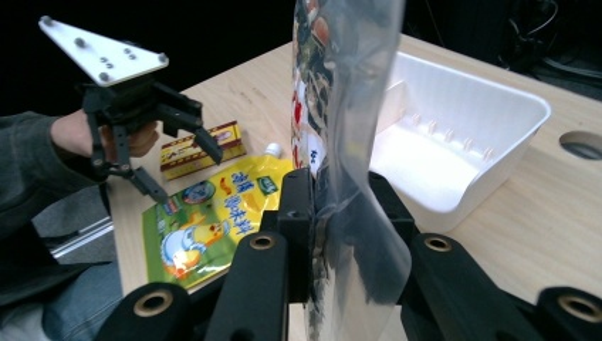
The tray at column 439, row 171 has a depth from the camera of 36.3 centimetres.
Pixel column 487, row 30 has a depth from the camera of 130.0 centimetres.
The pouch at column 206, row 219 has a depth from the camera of 35.1 centimetres.
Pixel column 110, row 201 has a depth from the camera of 44.3 centimetres.
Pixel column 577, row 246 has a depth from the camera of 27.5 centimetres.
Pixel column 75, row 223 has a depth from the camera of 135.4 centimetres.
